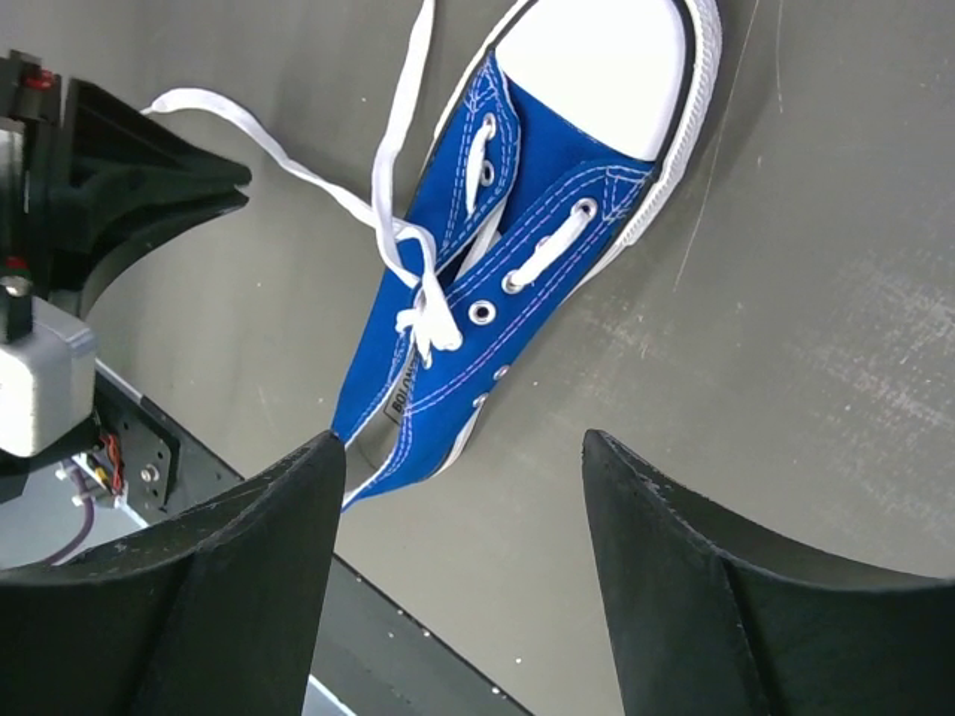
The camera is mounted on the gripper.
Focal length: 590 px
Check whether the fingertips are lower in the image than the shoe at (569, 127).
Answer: Yes.
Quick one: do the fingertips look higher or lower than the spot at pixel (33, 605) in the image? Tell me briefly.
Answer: In the image, the fingertips appear higher than the spot at pixel (33, 605).
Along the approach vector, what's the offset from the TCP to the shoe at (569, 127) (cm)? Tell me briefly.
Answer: 10.6 centimeters more.
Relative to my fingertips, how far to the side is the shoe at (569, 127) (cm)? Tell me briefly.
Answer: 3.5 centimeters to the right, roughly.
